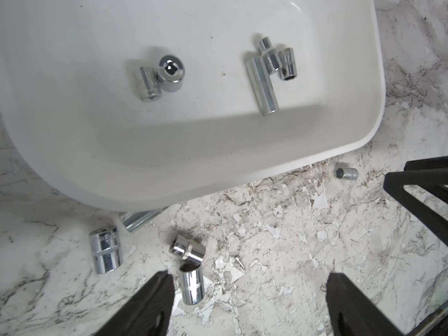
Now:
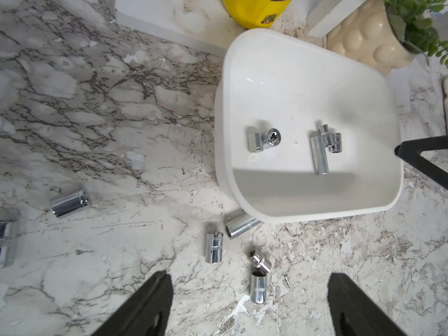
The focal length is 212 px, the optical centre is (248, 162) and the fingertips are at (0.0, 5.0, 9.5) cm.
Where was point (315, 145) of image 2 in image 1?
[253, 72]
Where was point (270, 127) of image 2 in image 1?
[164, 55]
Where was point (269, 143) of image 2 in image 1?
[170, 80]
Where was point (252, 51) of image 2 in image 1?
out of view
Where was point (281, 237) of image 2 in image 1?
[221, 210]
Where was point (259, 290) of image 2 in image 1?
[189, 289]
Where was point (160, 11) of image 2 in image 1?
out of view
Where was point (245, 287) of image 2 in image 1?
[177, 284]
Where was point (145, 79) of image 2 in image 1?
out of view
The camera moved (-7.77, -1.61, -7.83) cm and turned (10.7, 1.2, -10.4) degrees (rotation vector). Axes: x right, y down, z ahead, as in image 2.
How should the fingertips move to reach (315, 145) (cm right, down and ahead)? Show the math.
Match in image 1: (253, 72)
Lens distortion: small
With the camera's turn undone = (253, 72) rotated by (-10.7, -1.2, 10.4) degrees = (260, 117)
Shift in x = 260 - 315 = -55 px
Pixels from centre = 260 - 248 = 12 px
Depth = (focal length * move right - pixels from centre * move ahead) / shift = (212 * (-7.77) - 12 * (-7.83)) / (-55) = (-1647.24 - (-93.96)) / (-55) = -1553.28 / (-55) = 28.2 cm
Right of the camera = (x - centre x) * depth / focal length = (315 - 248) * 28.2 / 212 = 8.9 cm
Down from the camera = (y - centre y) * depth / focal length = (145 - 162) * 28.2 / 212 = -2.3 cm
From the fingertips = (right, down, depth) - fingertips = (8.9, -2.3, 28.2) - (0.0, 5.0, 9.5) = (8.9, -7.3, 18.7) cm
Between the fingers? no
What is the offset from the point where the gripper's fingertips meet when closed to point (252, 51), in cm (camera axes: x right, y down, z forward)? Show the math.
Match in image 1: out of view, so can't triangulate
Depth: about 20.8 cm
Right of the camera: about 0.3 cm
Down from the camera: about -10.3 cm
From the fingertips = (right, down, depth) - fingertips = (0.3, -10.3, 20.8) - (0.0, 5.0, 9.5) = (0.3, -15.3, 11.3) cm
Between the fingers? no
